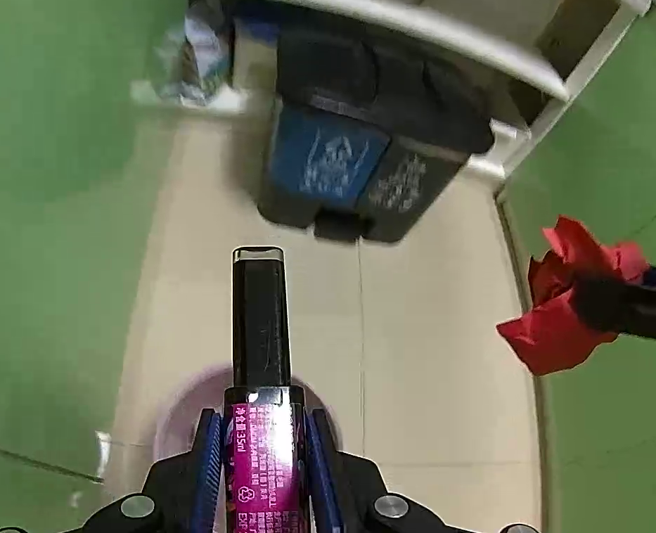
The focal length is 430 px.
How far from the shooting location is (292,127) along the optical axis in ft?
2.353

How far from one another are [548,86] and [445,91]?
0.372 meters

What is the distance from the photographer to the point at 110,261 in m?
0.517

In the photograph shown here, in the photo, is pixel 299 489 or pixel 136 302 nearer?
pixel 299 489

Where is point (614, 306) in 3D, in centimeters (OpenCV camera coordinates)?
(10.2, 1.0, 12.8)

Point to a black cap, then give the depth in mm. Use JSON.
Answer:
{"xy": [261, 323], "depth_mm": 118}

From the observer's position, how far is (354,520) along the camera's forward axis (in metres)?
0.069

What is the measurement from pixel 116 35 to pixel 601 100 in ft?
3.239

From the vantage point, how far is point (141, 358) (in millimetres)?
718

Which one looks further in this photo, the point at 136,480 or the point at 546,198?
the point at 546,198

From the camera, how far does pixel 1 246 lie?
203mm

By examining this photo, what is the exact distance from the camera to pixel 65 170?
0.298 m

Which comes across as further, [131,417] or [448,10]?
[448,10]

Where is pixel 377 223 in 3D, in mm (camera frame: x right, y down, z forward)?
(109, -95, 946)

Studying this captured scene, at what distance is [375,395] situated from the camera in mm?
819

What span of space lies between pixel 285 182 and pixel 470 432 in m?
0.640

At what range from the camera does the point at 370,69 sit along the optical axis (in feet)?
2.400

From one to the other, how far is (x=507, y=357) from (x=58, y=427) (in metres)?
0.944

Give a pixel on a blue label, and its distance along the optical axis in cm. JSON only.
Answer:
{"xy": [364, 138], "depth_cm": 72.0}

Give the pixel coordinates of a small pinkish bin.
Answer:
[188, 413]
